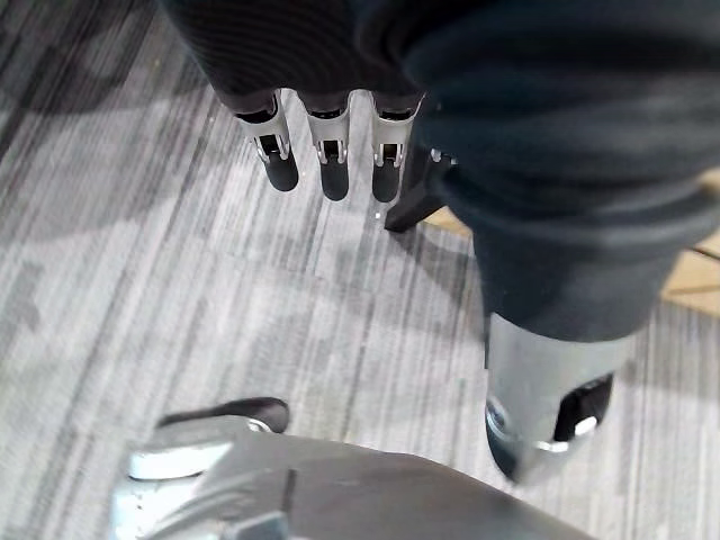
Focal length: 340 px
Between the spot at pixel (x=416, y=479) and the spot at pixel (x=466, y=120), the nearer to the camera turns out to be the spot at pixel (x=466, y=120).
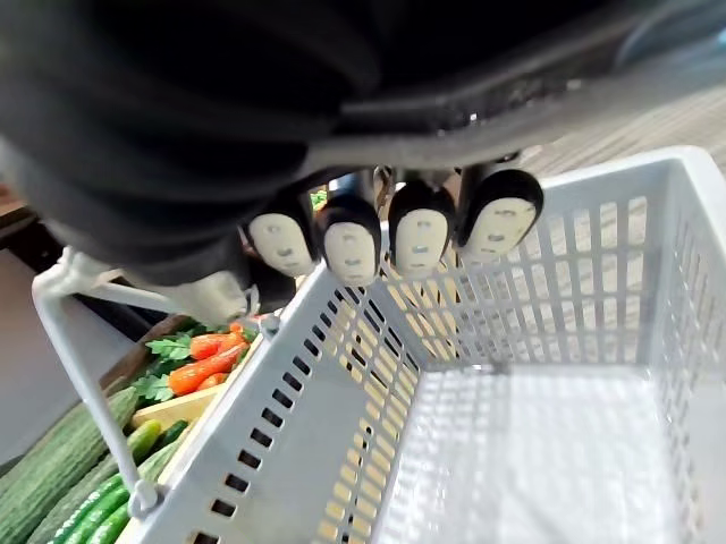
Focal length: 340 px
Between the spot at pixel (x=34, y=504) and the spot at pixel (x=555, y=517), the nearer to the camera turns out to be the spot at pixel (x=555, y=517).
